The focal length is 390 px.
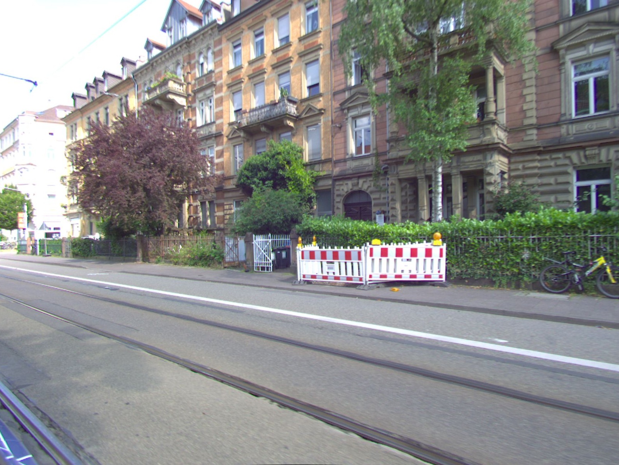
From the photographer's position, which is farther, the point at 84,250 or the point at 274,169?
the point at 84,250

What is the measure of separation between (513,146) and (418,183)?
4.02 metres

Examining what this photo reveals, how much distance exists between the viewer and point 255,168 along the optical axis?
2165cm

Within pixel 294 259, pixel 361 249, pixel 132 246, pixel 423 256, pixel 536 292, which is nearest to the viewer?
pixel 536 292

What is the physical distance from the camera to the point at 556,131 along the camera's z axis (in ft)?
46.3

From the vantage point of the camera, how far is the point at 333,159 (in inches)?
801

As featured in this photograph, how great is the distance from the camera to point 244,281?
12.5 metres

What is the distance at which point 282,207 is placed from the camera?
18.3 metres

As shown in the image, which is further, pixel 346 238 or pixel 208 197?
pixel 208 197

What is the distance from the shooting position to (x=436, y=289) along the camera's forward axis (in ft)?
32.0

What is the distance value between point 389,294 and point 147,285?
301 inches

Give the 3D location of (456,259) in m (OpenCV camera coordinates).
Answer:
(3.93, 0.69, 10.47)

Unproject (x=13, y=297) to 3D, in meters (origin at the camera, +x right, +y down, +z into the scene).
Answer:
(-7.75, 1.65, 9.90)

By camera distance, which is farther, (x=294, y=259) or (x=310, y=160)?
(x=310, y=160)

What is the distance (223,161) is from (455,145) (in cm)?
1766

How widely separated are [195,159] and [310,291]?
13523 millimetres

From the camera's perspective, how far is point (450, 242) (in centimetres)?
1059

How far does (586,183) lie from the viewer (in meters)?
13.7

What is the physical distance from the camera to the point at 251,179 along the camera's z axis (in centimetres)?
2173

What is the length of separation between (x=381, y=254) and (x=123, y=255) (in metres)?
18.6

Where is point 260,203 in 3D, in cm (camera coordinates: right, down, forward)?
(-237, -136, 1858)

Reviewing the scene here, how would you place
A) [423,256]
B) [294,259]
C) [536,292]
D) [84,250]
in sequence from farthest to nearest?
[84,250]
[294,259]
[423,256]
[536,292]

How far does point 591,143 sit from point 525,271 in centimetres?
691
